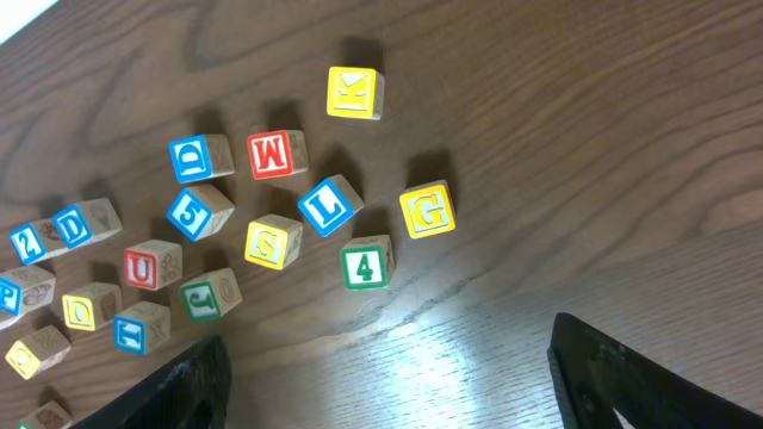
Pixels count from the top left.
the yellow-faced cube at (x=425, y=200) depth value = 25 cm.
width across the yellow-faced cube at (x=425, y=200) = 3 cm.
